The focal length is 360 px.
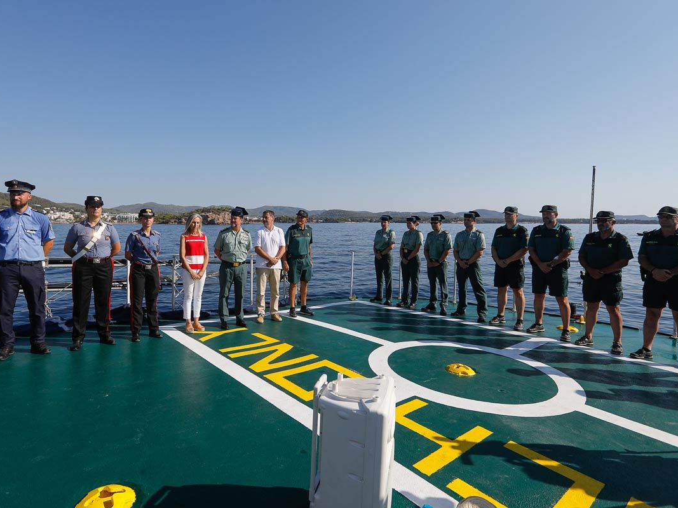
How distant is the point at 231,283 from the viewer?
19.6ft

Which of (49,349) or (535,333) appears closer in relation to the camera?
(49,349)

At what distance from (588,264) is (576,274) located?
20.1m

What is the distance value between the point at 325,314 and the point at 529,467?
4838 millimetres

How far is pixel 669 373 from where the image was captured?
176 inches

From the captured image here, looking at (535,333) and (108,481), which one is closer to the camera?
(108,481)

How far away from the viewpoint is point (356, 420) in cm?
171

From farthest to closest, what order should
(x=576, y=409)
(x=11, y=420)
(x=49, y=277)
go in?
(x=49, y=277)
(x=576, y=409)
(x=11, y=420)

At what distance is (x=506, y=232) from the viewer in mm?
6682

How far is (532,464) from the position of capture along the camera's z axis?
8.53 ft

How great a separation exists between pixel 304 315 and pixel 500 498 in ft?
16.3

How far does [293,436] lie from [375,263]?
19.8ft

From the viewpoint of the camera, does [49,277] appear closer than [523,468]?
No

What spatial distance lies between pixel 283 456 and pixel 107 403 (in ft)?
5.96

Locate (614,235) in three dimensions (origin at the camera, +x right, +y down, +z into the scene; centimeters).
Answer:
(388, -25, 536)

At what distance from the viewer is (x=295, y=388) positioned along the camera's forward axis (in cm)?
367

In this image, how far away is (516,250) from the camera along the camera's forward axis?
649 cm

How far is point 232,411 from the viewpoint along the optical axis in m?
3.16

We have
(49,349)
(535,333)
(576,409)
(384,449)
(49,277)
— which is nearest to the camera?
(384,449)

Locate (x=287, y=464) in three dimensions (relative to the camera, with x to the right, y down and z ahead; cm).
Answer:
(-36, 144, 248)

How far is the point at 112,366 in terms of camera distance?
13.4 feet

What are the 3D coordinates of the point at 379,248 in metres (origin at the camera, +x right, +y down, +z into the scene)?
(0.90, -0.11, 8.37)

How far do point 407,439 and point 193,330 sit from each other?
3995mm
